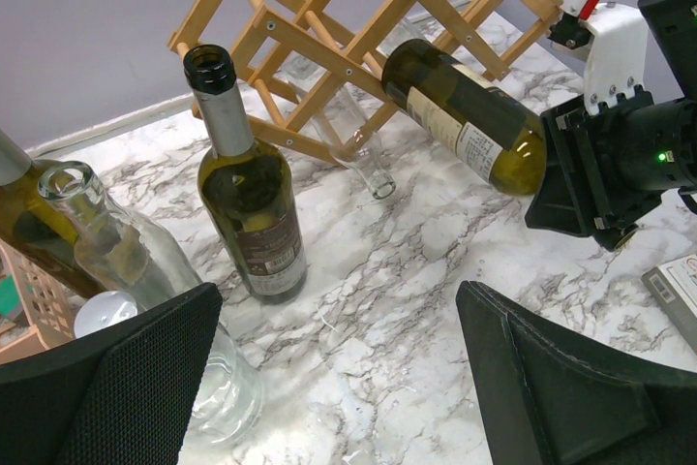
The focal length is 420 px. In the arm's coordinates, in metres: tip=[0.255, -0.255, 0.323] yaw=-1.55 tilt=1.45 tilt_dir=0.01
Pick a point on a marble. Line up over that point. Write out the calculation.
Marble: pixel (356, 351)
Where the gripper would land: (340, 430)
Offset right in the image ≈ 0.017 m
Offset up in the image ≈ 0.079 m
Image right, in the arm's axes = (cos(yaw), sin(yaw)) = (cos(-1.55), sin(-1.55)) = (0.021, -1.000)
Image up, in the arm's axes = (-sin(yaw), cos(yaw)) = (1.000, 0.021)
Move = offset right * image right + offset up * image up = 0.017 * (0.021, -1.000) + 0.079 * (1.000, 0.021) = (0.079, -0.015) m
Target = tip + move = (0.255, -0.255) + (0.079, -0.015) = (0.334, -0.270) m
Length of the move = sqrt(0.079^2 + (-0.015)^2) = 0.080 m
Lined up to begin with (within 0.02 m)? 0.080 >= 0.02, so no
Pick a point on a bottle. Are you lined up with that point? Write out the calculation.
Bottle: pixel (476, 120)
Where the gripper would land: (340, 430)
Offset right in the image ≈ 0.121 m
Offset up in the image ≈ 0.230 m
Image right, in the arm's axes = (cos(yaw), sin(yaw)) = (cos(-1.55), sin(-1.55)) = (0.021, -1.000)
Image up, in the arm's axes = (-sin(yaw), cos(yaw)) = (1.000, 0.021)
Move = offset right * image right + offset up * image up = 0.121 * (0.021, -1.000) + 0.230 * (1.000, 0.021) = (0.233, -0.116) m
Target = tip + move = (0.255, -0.255) + (0.233, -0.116) = (0.488, -0.371) m
Length of the move = sqrt(0.233^2 + (-0.116)^2) = 0.260 m
Lined up (within 0.02 m)? 0.260 >= 0.02, so no
